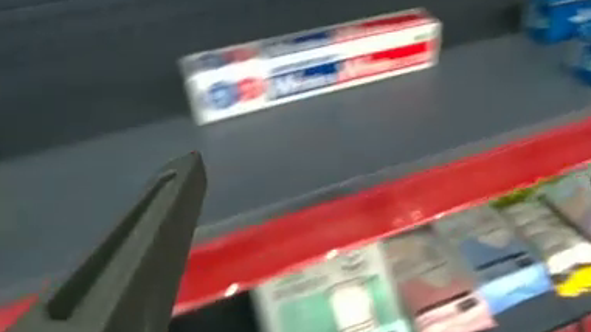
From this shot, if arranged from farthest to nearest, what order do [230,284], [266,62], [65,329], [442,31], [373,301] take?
1. [373,301]
2. [442,31]
3. [266,62]
4. [230,284]
5. [65,329]

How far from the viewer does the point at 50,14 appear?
52.5 centimetres

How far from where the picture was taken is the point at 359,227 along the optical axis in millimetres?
343

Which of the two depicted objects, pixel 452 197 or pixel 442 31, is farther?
pixel 442 31

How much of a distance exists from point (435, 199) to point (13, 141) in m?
0.332

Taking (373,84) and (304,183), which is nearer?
(304,183)

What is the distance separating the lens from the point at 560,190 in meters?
0.820

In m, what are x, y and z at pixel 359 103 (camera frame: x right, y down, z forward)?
(0.055, -0.052, 0.425)

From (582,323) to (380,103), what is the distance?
0.514 metres

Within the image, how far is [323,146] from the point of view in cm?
37.9

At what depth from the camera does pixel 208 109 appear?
1.376ft

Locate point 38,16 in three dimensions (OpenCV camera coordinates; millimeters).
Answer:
(-237, -139, 523)

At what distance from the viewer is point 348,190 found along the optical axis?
0.338m

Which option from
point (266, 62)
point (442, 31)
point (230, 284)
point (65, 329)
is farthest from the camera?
point (442, 31)

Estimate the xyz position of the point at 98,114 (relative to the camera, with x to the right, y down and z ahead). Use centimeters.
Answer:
(-16.2, -4.3, 45.8)

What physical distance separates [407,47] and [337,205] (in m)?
0.180

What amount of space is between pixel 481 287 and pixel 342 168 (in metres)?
0.443

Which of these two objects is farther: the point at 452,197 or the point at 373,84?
the point at 373,84

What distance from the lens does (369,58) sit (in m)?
0.435

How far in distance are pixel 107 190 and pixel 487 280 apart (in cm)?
53.9

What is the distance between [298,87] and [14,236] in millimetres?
226

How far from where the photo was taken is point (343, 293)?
0.644 metres

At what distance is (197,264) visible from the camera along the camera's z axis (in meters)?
0.324
